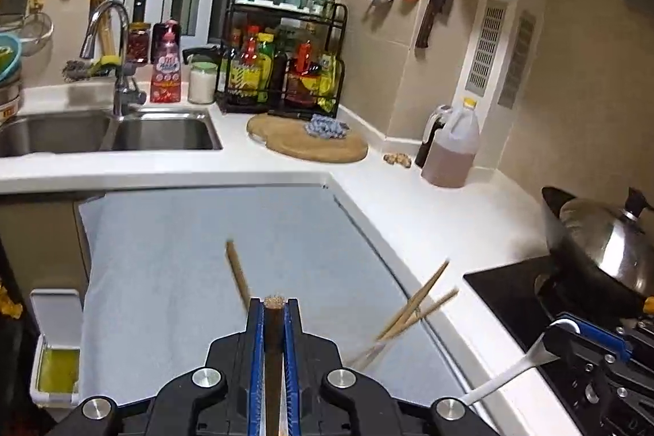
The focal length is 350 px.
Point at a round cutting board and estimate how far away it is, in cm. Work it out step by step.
Location: (285, 136)
Opposite edges: (247, 130), (367, 151)
Span in pixels = sqrt((367 - 247)**2 + (151 - 130)**2) = 122 px
Real span ~ 33.7 cm
Depth = focal length * real span / span in pixels = 350 * 33.7 / 122 = 96.7 cm
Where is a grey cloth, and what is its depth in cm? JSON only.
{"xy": [160, 296], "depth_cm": 48.9}
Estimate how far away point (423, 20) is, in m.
0.75
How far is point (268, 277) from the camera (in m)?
0.56
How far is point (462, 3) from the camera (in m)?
0.75
